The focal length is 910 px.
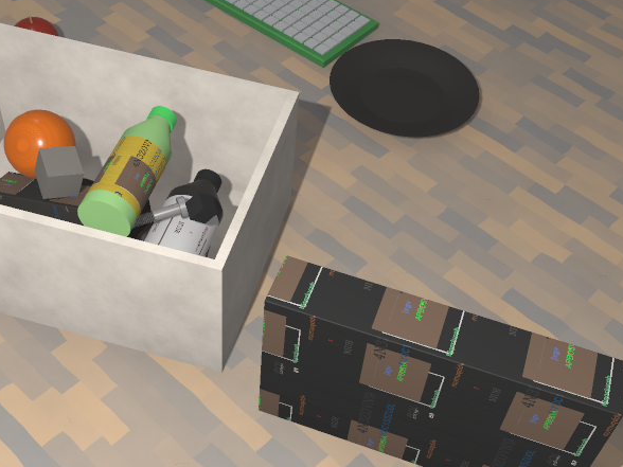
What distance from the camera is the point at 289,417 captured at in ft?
2.968

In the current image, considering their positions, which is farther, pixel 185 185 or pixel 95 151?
pixel 95 151

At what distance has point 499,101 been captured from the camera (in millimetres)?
1263

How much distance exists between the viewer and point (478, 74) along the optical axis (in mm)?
1298

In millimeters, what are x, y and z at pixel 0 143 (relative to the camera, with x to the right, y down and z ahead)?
(-388, -112, 1134)

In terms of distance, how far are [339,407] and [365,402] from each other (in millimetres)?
31

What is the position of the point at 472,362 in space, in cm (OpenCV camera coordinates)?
(13.3, 10.7, 75.0)

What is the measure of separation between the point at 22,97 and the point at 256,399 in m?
0.471

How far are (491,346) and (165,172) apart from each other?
515mm

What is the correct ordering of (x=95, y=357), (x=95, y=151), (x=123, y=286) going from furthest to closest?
(x=95, y=151) > (x=95, y=357) > (x=123, y=286)

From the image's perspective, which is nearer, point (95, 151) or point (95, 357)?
point (95, 357)

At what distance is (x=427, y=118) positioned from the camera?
48.13 inches

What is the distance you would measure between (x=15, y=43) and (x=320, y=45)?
1.437 ft

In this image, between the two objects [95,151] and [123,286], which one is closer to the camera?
[123,286]

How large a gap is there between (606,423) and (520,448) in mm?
94

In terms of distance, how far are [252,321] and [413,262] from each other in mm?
206

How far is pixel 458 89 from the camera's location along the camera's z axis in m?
1.255

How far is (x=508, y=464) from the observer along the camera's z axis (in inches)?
32.80

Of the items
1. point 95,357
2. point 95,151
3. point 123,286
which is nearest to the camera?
point 123,286

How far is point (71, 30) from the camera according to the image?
1298 mm

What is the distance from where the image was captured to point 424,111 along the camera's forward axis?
4.037 ft

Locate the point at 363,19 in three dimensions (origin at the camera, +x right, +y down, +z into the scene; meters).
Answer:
(0.077, -0.314, 1.337)

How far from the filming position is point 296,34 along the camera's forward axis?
1.305 metres
